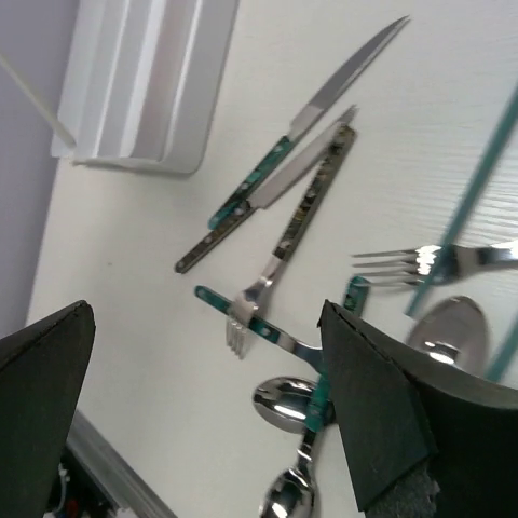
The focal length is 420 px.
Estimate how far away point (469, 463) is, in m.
0.061
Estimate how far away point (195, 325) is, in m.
0.427
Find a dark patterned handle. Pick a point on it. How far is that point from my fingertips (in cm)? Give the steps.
Where the fingertips would meet: at (206, 312), depth ≈ 14.9 cm
Dark patterned handle: at (345, 135), depth ≈ 32.0 cm
Ahead = object depth - fingertip depth = 32.0 - 14.9 = 17.1 cm
Right of the fingertips ≈ 9.8 cm
Down from the fingertips ≈ -11.5 cm
Total distance = √(ahead² + right² + down²) = √(17.1² + 9.8² + (-11.5)²) = 22.8 cm
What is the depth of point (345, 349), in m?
0.120
